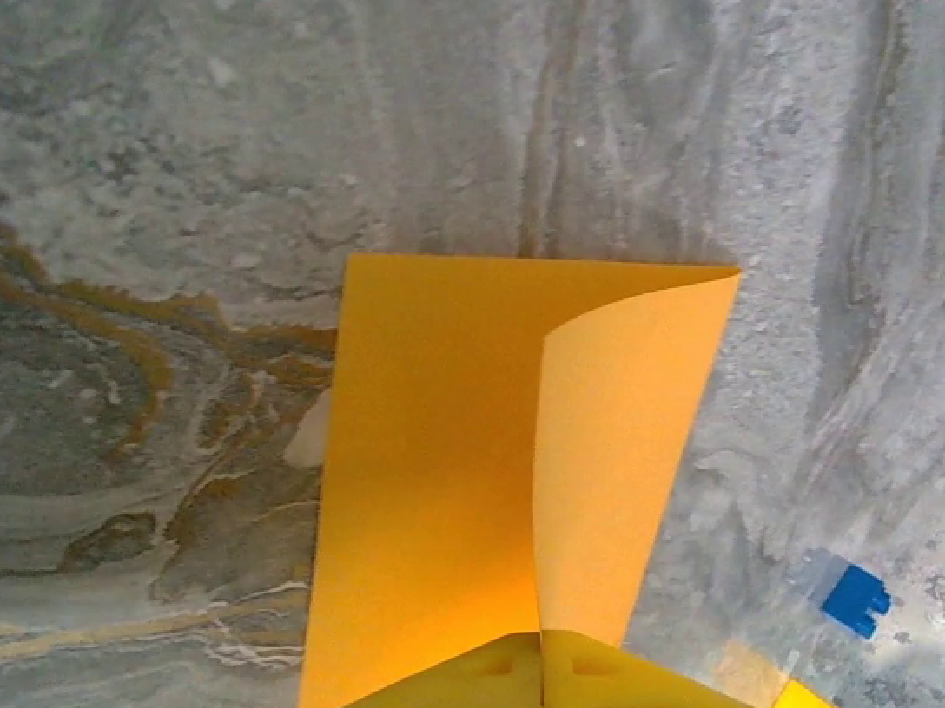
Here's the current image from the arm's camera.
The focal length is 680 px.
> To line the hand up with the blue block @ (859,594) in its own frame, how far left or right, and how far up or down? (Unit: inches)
The gripper should go 7.0 in to the right and 7.0 in down.
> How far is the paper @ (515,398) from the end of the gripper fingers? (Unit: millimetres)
I'd put it at 43 mm.
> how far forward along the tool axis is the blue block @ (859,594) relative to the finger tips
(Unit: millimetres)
About 224 mm.
